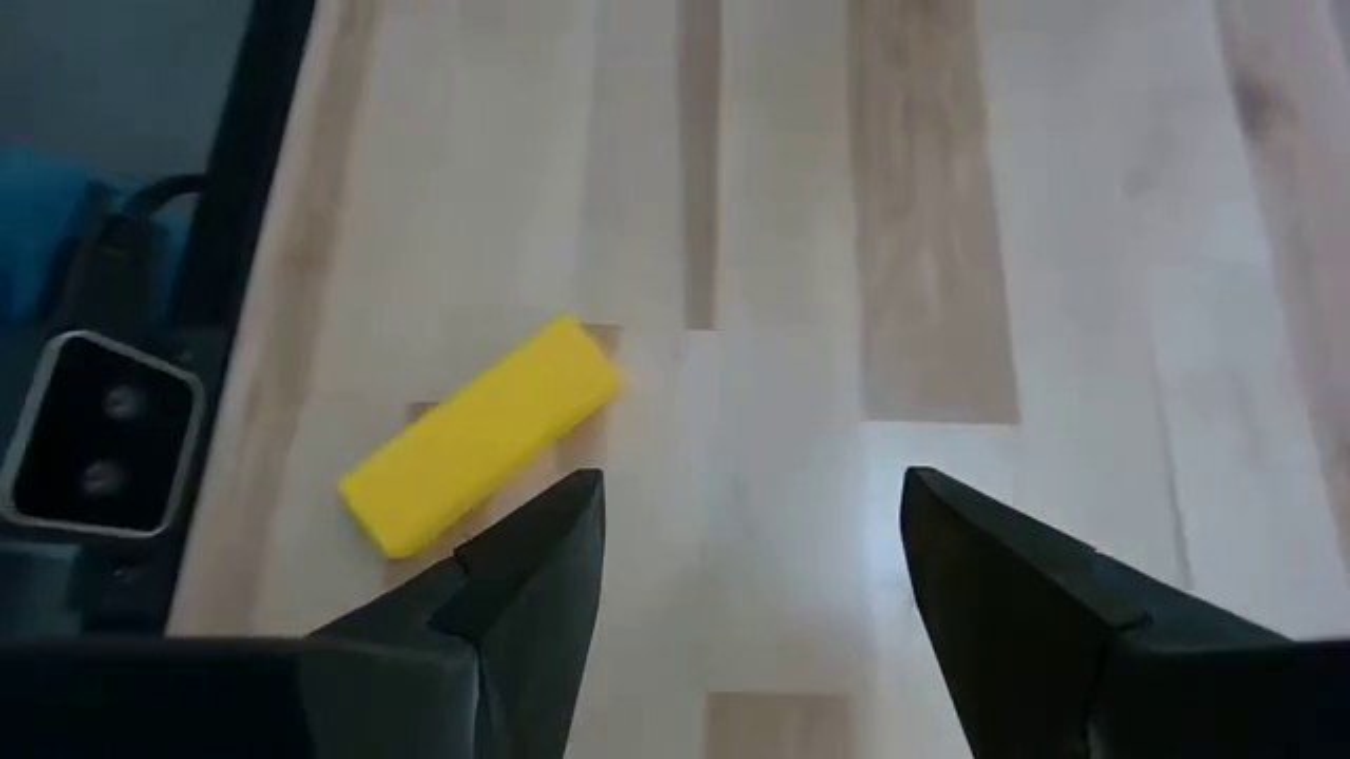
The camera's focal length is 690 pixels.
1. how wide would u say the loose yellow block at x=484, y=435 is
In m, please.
0.026 m.
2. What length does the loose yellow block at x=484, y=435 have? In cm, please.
7.7 cm.
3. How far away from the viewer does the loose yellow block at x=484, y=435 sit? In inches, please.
7.0 in.
